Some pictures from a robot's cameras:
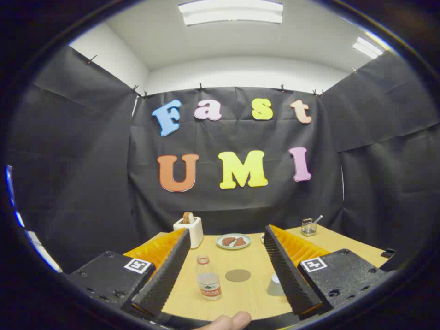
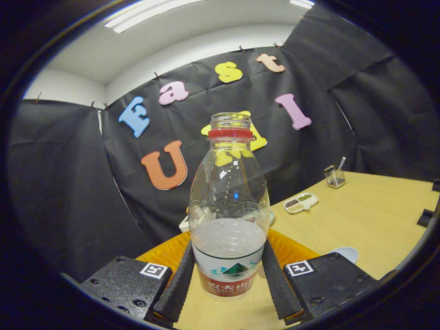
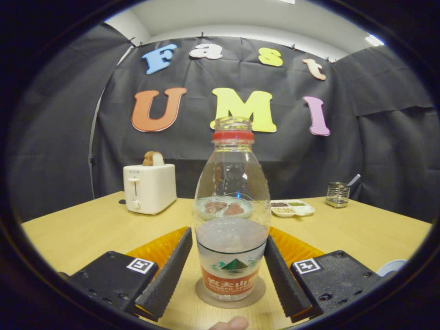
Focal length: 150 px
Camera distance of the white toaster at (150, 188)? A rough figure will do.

The white toaster at (150, 188) appears at a camera distance of 39 centimeters.

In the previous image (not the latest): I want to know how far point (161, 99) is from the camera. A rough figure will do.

The camera is separated from point (161, 99) by 100 centimeters.

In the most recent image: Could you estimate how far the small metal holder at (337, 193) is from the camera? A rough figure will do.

Seen from the camera, the small metal holder at (337, 193) lies at a depth of 45 centimeters.

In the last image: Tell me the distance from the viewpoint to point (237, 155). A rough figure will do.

The scene depth at point (237, 155) is 11 centimeters.

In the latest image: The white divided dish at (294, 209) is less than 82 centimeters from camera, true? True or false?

true

